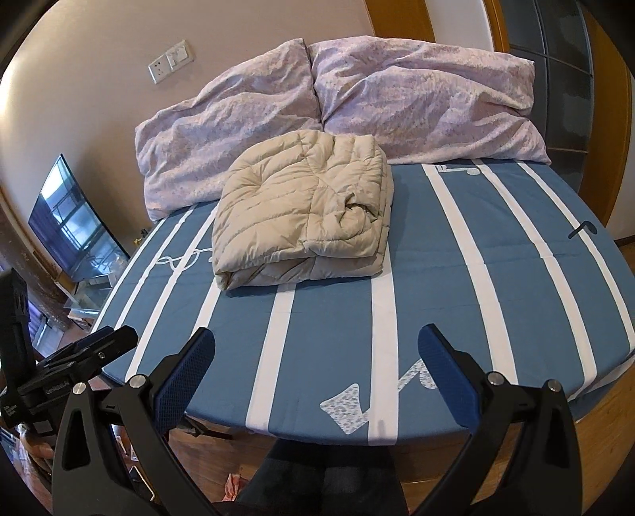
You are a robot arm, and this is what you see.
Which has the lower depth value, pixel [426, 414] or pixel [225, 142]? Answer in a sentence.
Comparing how far pixel [426, 414] and pixel [225, 142] are from the camera, the nearer is pixel [426, 414].

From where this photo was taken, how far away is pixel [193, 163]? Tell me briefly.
The camera is separated from pixel [193, 163] by 58.7 centimetres.

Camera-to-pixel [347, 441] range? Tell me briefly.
The camera depth at pixel [347, 441] is 19.1 centimetres.

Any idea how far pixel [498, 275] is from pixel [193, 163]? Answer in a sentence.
Measured in 3D, the distance from pixel [498, 275] to pixel [193, 163] is 72.6 centimetres.

